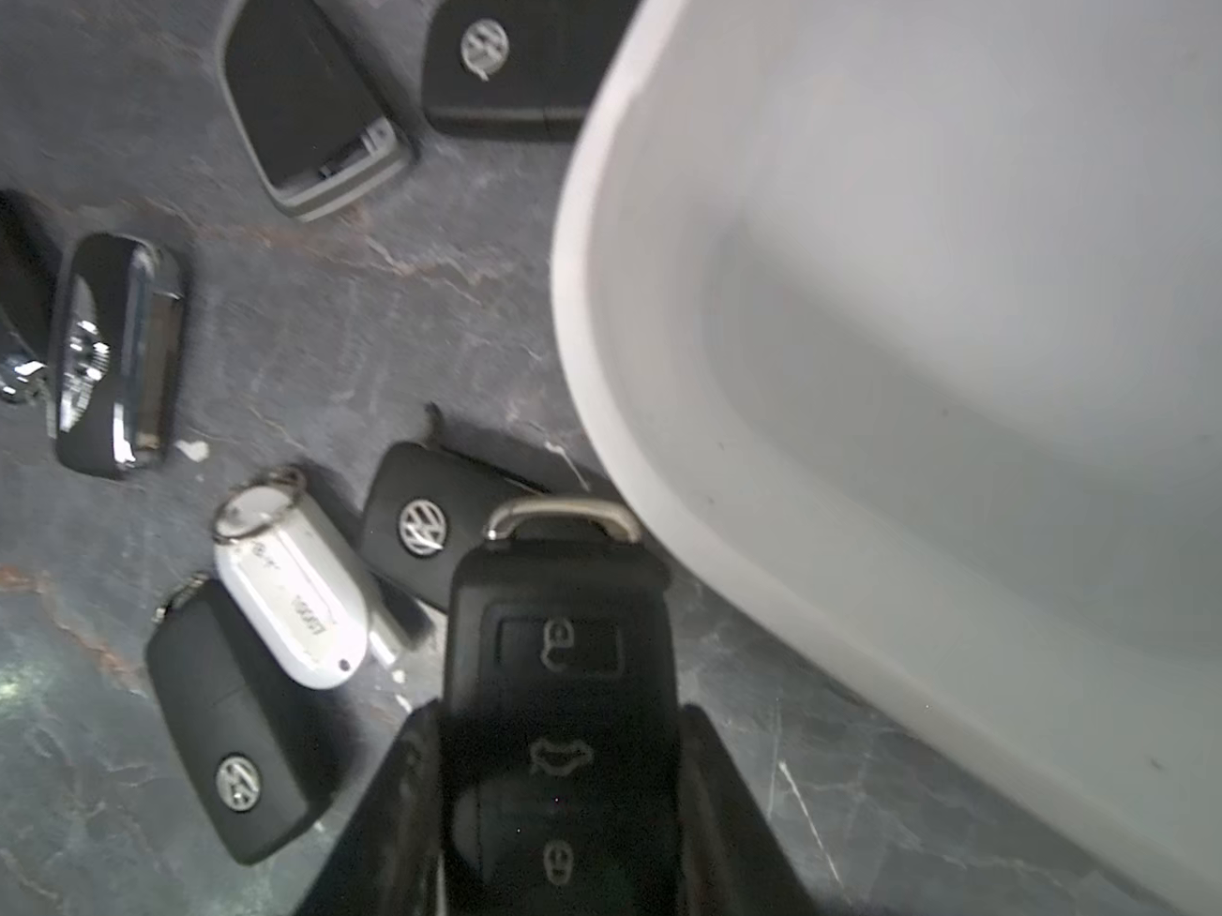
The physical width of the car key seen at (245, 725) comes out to 0.035 metres.
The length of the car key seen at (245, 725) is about 0.066 metres.
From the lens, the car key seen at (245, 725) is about 0.159 metres away.
